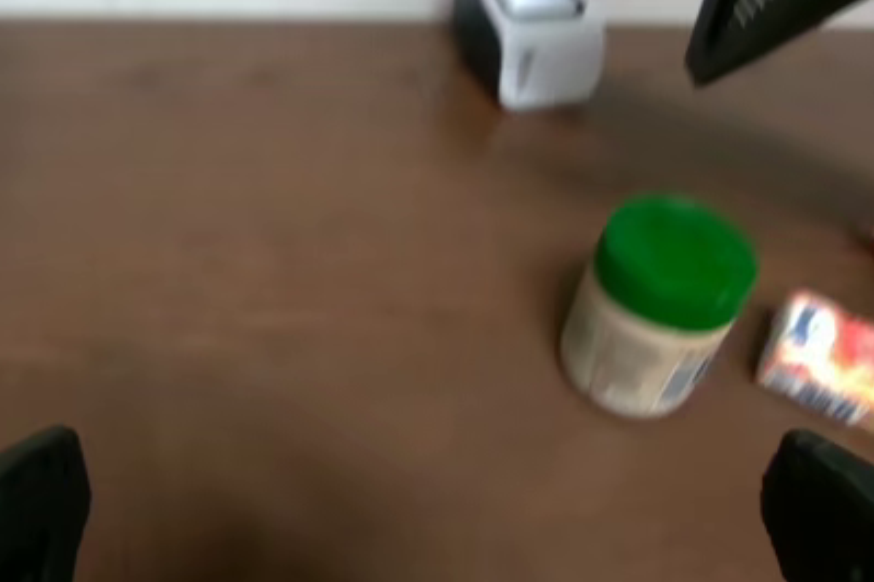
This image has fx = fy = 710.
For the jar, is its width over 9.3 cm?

No

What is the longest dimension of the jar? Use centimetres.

9.9 cm

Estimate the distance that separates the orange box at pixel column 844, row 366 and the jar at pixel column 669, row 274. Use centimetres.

12.4 cm

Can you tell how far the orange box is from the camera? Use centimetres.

33.7 cm

